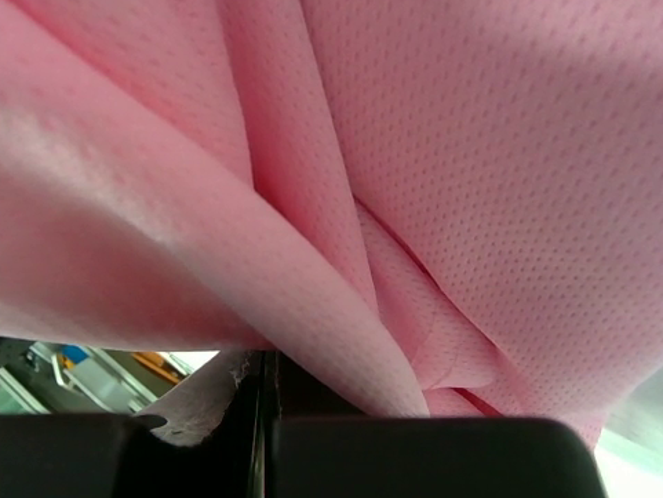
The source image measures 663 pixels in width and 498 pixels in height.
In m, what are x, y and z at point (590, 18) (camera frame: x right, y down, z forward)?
(0.033, -0.029, 0.072)

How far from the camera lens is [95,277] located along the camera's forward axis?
0.293 feet

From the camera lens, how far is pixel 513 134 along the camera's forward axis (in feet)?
0.281

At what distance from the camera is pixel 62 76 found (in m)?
0.067

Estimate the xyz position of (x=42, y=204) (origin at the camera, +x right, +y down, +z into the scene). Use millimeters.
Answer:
(-42, -6, 76)

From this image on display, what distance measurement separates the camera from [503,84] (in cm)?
8.2

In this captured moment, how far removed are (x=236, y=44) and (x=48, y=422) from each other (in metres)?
0.068

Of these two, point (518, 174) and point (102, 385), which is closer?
point (518, 174)

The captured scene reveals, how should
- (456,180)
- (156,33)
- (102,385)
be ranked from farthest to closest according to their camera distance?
(102,385) > (456,180) > (156,33)

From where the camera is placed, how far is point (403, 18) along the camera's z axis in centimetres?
8.2

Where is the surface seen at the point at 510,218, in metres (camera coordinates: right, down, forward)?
(0.030, -0.005, 0.095)

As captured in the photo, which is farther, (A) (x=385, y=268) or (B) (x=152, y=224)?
(A) (x=385, y=268)

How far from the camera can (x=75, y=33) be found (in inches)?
2.71

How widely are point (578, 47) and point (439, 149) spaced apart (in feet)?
0.084

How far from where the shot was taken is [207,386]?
0.289 feet

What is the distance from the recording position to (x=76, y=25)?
68 mm

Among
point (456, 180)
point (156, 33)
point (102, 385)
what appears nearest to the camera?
point (156, 33)

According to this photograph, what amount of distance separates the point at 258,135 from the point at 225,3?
0.069 feet

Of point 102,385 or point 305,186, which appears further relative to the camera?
point 102,385

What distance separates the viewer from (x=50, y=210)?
0.077 meters

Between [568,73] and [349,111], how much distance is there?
0.112ft

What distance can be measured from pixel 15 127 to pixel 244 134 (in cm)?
3.4

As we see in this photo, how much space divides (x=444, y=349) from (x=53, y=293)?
3.08 inches
